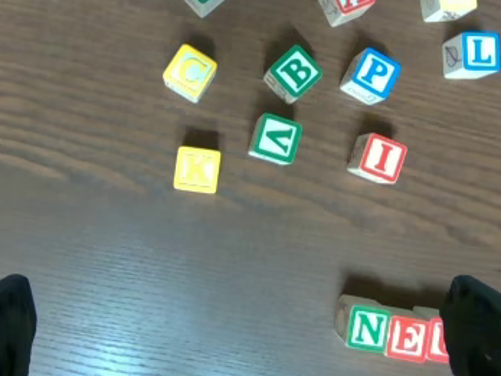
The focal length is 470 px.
### Would the centre of the photo get closer to the red-faced cube @ x=377, y=159 if the red-faced cube @ x=377, y=159 were nudged slightly leftward?
Yes

### The arm sets a ruler down so it separates the red-faced cube @ x=377, y=159 from the green-faced cube @ x=291, y=77. Which side of the ruler is the green-faced cube @ x=291, y=77 on in the image, left or right?
Left

### If a cover slid in from the right edge of the image, would the green-faced cube @ x=291, y=77 be hidden before or after the yellow cube @ x=189, y=74?
Before

